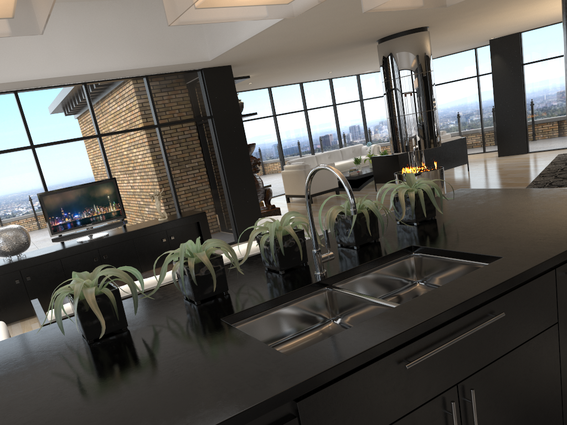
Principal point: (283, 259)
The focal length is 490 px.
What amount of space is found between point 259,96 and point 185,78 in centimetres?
528

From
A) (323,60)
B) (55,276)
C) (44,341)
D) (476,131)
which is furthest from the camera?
(476,131)

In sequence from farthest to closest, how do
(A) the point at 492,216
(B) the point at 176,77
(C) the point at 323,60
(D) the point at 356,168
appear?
1. (D) the point at 356,168
2. (C) the point at 323,60
3. (B) the point at 176,77
4. (A) the point at 492,216

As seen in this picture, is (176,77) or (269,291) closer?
(269,291)

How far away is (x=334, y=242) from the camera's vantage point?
2318 millimetres

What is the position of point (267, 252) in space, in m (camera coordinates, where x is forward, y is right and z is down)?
(2.03, -0.07, -0.03)

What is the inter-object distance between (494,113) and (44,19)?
1359cm

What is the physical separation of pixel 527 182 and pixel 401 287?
292 inches

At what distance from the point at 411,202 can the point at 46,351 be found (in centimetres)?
164

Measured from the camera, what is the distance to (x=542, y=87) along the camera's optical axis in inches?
440

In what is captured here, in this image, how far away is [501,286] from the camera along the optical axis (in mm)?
1450

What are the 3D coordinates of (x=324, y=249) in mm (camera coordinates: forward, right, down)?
(2221, 187, -43)

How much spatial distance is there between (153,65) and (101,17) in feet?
2.62

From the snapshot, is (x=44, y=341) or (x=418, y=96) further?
(x=418, y=96)

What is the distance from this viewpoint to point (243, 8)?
1.85 metres

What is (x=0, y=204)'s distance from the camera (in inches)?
247

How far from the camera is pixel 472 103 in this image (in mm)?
13265

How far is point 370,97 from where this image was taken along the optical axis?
1417cm

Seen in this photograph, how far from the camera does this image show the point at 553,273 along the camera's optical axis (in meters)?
1.59

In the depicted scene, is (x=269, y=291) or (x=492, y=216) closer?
(x=269, y=291)

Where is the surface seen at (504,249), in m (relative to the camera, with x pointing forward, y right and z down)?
(1.74, 0.78, -0.03)

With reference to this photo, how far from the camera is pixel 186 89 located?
24.1 feet

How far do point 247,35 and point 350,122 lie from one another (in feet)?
28.0
